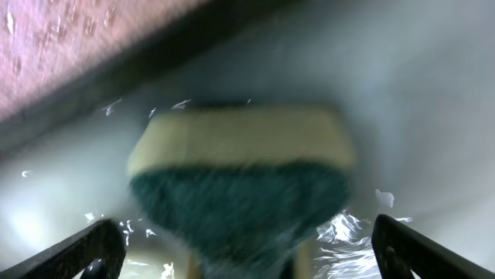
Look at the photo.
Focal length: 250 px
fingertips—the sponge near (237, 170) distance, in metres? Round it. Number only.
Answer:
0.04
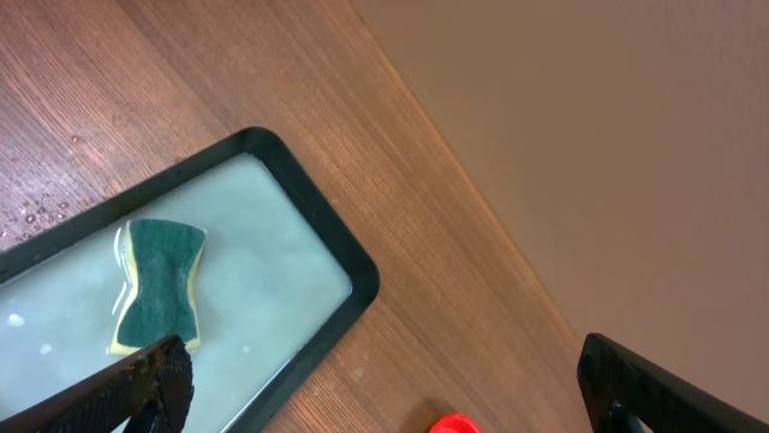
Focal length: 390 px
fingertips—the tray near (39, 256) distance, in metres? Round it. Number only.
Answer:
0.27
